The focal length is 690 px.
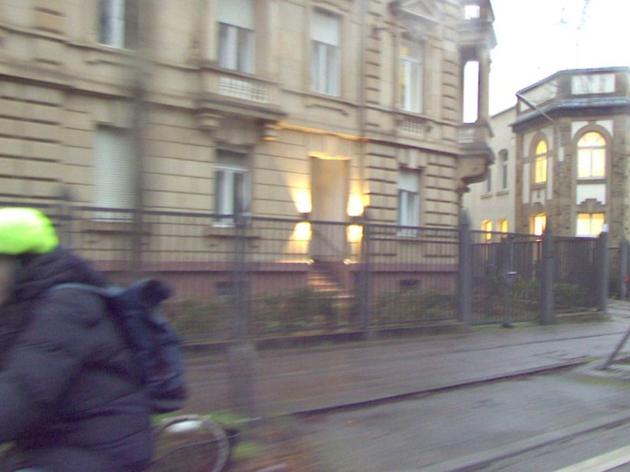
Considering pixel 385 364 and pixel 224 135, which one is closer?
pixel 385 364

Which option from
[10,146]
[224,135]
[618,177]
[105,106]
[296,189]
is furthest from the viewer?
[618,177]

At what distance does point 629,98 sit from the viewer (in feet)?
97.5

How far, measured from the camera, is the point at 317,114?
1873 centimetres

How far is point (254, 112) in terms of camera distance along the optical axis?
1685cm

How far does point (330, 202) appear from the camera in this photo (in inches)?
800

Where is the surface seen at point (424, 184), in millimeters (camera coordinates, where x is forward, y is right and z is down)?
(21278, 3397, -1535)

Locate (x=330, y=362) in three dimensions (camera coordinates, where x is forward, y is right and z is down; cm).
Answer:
(933, 21, 166)

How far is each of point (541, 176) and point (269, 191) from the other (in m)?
19.9

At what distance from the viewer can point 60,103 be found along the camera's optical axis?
14.2 metres

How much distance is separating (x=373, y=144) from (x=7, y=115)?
9845 mm

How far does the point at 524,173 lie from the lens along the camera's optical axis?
34.1 meters

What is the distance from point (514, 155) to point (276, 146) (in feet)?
67.9

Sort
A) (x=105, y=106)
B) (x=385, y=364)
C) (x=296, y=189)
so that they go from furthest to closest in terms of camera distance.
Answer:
(x=296, y=189) → (x=105, y=106) → (x=385, y=364)

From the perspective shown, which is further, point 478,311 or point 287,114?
point 287,114

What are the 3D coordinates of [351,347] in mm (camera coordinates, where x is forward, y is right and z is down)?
(10567, 560, 1652)

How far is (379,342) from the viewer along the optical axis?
11.3 m

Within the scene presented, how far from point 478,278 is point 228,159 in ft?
23.0

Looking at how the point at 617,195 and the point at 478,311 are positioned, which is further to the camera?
the point at 617,195

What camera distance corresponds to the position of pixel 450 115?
2192 cm

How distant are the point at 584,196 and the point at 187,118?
20.6 metres

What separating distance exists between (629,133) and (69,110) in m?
24.1

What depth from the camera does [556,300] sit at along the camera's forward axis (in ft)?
52.0
